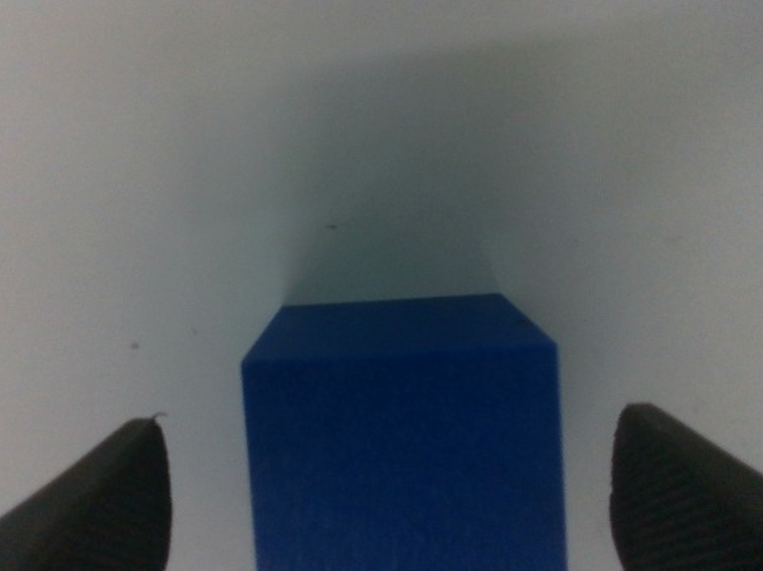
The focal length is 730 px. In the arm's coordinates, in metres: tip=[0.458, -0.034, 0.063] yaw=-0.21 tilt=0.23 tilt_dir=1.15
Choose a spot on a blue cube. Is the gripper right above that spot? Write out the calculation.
Blue cube: at (402, 387)
Spot straight below the gripper: (388, 470)
Offset right in the picture ≈ 0.002 m
Offset up in the picture ≈ 0.014 m
Picture right, in the arm's axes = (cos(yaw), sin(yaw)) = (cos(-0.21), sin(-0.21)) = (0.978, -0.208)
Picture up, in the arm's axes = (-sin(yaw), cos(yaw)) = (0.208, 0.978)
Move = offset right × picture right + offset up × picture up = 0.002 × (0.978, -0.208) + 0.014 × (0.208, 0.978) = (0.005, 0.013) m
Target = tip + move = (0.458, -0.034) + (0.005, 0.013) = (0.463, -0.021) m
Length of the move = √(0.005² + 0.013²) = 0.014 m
Lined up (within 0.02 m)? 0.014 < 0.02, so yes
